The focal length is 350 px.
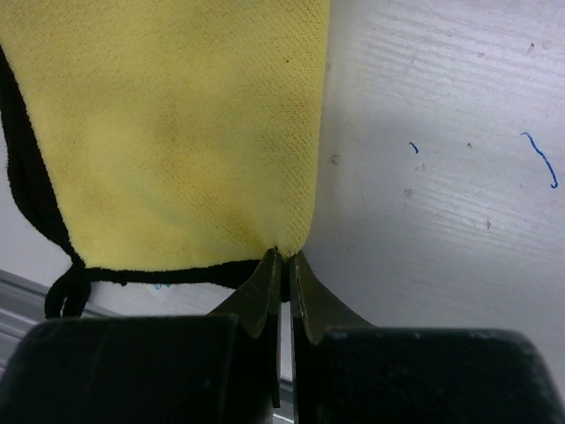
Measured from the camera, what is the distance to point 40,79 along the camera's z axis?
0.150 m

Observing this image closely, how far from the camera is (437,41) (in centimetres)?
12.2

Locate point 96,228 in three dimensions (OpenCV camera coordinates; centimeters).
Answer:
(-9.7, 0.5, 17.2)

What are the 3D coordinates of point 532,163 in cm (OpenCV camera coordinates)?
(8.9, -2.0, 12.5)

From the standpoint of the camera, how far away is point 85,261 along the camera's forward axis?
181mm

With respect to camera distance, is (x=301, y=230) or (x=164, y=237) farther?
(x=164, y=237)

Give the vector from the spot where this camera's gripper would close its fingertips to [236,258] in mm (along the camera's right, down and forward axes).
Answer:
(-23, 1, 10)

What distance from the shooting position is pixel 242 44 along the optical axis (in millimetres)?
127

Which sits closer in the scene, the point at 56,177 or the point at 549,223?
the point at 549,223

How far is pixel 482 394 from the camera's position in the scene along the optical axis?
0.030 metres

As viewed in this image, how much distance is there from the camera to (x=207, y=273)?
171mm

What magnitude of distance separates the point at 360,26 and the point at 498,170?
0.243 ft

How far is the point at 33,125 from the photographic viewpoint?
16.0 centimetres

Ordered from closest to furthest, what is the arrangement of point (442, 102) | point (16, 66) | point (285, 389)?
point (442, 102), point (16, 66), point (285, 389)

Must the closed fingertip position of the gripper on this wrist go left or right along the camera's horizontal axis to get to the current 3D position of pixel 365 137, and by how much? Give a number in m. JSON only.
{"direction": "right", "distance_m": 0.031}

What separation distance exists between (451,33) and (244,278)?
13.0 centimetres

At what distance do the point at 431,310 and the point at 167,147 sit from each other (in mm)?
136

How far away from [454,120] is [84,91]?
0.154 metres

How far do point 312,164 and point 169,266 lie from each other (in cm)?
9.0

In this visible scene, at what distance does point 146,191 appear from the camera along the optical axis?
0.157 m

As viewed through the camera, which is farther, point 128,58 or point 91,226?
point 91,226

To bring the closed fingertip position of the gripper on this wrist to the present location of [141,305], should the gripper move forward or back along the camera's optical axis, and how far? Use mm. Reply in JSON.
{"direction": "forward", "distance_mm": 41}

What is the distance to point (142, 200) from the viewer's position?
0.527 feet

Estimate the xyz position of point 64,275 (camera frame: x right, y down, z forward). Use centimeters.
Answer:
(-12.6, 3.2, 19.1)

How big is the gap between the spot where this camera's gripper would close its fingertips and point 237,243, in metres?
0.024

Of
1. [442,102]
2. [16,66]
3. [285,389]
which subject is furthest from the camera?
[285,389]

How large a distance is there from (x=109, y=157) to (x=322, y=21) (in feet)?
0.360
